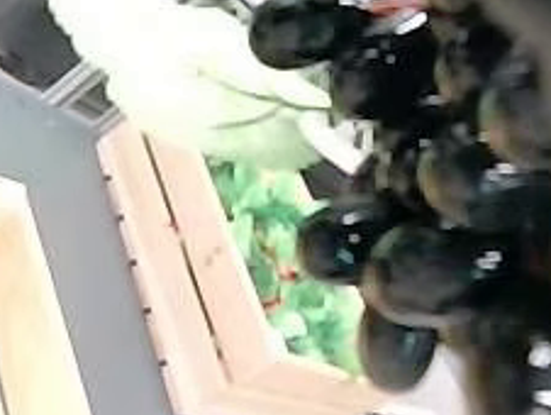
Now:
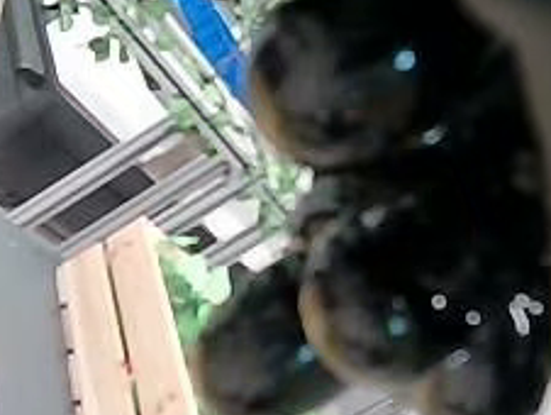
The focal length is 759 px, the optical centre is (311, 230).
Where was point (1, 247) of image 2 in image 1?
[41, 128]
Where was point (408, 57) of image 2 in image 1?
moved
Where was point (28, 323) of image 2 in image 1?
[77, 196]
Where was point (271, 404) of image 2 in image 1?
moved
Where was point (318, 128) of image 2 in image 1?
moved
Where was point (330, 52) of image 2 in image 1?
moved
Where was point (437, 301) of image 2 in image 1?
moved
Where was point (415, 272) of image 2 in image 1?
moved
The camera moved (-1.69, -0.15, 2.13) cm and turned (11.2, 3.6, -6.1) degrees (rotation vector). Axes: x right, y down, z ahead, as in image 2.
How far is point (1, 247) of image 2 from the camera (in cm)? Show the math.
Match in image 1: (41, 128)
Lens distortion: small
With the camera's turn undone = (41, 128) rotated by (-11.2, -3.6, 6.1) degrees = (-6, 245)
Disparity in x = -6 - 1 = -7 px, too small to triangulate
Depth: about 80.0 cm
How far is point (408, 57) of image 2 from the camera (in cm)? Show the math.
Match in image 1: it moved, so can't triangulate
Depth: about 9.1 cm
